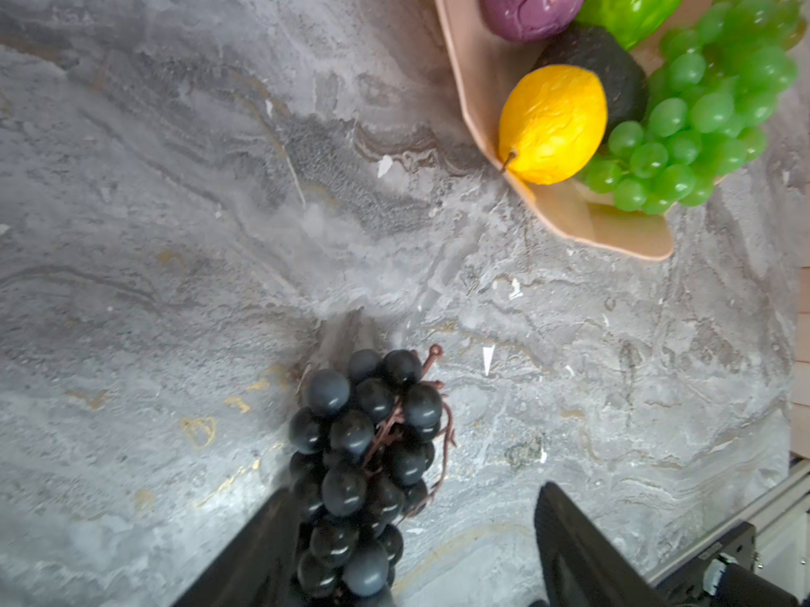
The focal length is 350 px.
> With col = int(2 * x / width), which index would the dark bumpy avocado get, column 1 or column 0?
Column 1
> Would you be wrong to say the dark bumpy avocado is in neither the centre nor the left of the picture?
No
